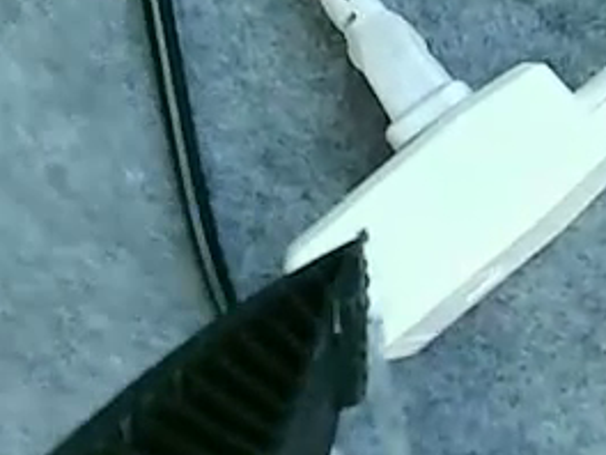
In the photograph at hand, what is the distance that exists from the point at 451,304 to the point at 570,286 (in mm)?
28

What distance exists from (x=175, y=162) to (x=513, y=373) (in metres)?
0.066

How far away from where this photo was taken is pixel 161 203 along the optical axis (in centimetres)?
18.3

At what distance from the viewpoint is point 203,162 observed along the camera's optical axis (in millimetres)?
181

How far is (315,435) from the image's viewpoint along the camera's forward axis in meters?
0.116

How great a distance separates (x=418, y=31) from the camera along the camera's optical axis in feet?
0.551

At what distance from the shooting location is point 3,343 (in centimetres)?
19.2

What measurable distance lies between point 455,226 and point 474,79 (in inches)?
1.42

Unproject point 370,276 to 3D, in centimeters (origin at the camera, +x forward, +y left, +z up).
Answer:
(14.3, -0.9, -0.7)

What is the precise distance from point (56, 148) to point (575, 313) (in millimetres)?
94

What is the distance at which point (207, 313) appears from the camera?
18.2 centimetres

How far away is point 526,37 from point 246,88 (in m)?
0.049

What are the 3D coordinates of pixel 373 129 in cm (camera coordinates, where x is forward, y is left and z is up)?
(17.2, -1.2, 1.6)

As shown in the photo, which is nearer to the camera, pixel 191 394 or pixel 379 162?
pixel 191 394

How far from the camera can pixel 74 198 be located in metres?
0.188

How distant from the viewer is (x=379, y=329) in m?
0.142

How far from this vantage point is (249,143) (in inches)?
7.02

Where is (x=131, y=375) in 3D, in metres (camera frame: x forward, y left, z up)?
(0.186, 0.029, -0.025)

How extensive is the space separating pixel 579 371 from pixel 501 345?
13 mm
